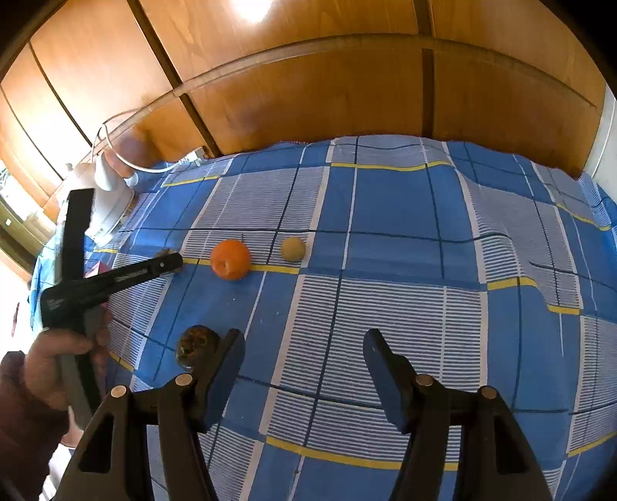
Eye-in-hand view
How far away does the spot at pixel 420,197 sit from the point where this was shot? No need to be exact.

Roughly 234 mm

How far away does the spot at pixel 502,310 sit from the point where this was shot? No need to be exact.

Roughly 149 mm

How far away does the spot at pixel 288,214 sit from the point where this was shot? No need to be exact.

Roughly 268 mm

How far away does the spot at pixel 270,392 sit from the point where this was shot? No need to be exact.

Roughly 177 mm

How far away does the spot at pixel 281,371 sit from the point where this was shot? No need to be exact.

Roughly 184 mm

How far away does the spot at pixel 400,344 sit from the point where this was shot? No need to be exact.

Roughly 171 mm

